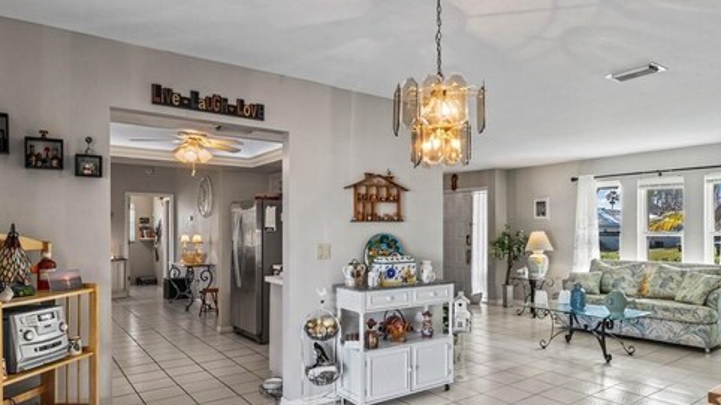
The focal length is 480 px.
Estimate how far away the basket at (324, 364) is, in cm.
363.1
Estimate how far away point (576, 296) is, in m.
5.387
